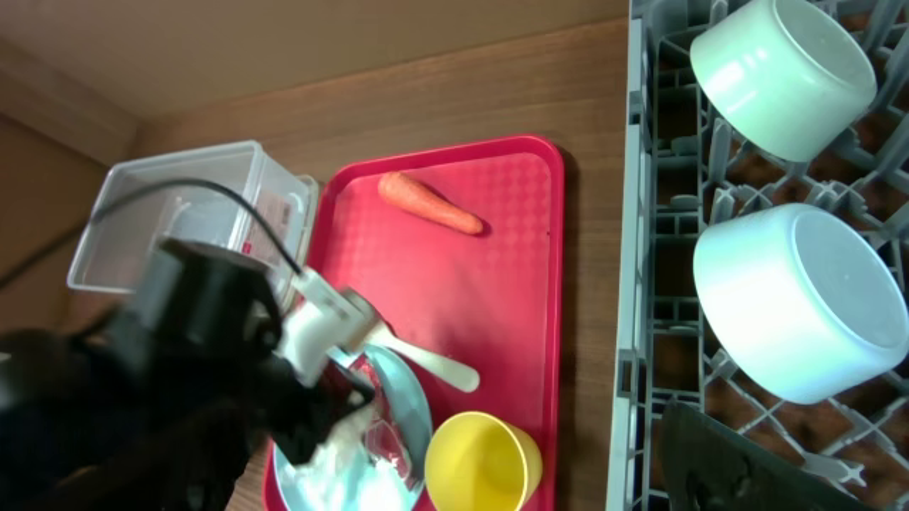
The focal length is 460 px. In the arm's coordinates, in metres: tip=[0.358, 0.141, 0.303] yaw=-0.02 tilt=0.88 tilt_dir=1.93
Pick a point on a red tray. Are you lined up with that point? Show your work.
Red tray: at (462, 290)
Going straight down, the gripper lands at: (613, 431)
Gap right in the picture ≈ -0.129 m
Gap up in the picture ≈ 0.130 m
Picture right, in the arm's axes = (cos(yaw), sin(yaw)) = (cos(-0.02), sin(-0.02)) = (1.000, -0.020)
Picture up, in the arm's axes = (-sin(yaw), cos(yaw)) = (0.020, 1.000)
Move = gap right × picture right + gap up × picture up = -0.129 × (1.000, -0.020) + 0.130 × (0.020, 1.000) = (-0.126, 0.133) m
New position = tip + move = (0.358, 0.141) + (-0.126, 0.133) = (0.232, 0.274) m
Length of the move = √((-0.126)² + 0.133²) = 0.183 m
Lined up (within 0.02 m)? 0.183 ≥ 0.02, so no
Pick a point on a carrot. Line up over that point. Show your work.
Carrot: at (405, 193)
Going straight down, the gripper lands at: (613, 431)
Gap right in the picture ≈ -0.179 m
Gap up in the picture ≈ 0.233 m
Picture right, in the arm's axes = (cos(yaw), sin(yaw)) = (cos(-0.02), sin(-0.02)) = (1.000, -0.020)
Picture up, in the arm's axes = (-sin(yaw), cos(yaw)) = (0.020, 1.000)
Move = gap right × picture right + gap up × picture up = -0.179 × (1.000, -0.020) + 0.233 × (0.020, 1.000) = (-0.174, 0.237) m
New position = tip + move = (0.358, 0.141) + (-0.174, 0.237) = (0.184, 0.378) m
Length of the move = √((-0.174)² + 0.237²) = 0.294 m
Already lined up (within 0.02 m)? 0.294 ≥ 0.02, so no
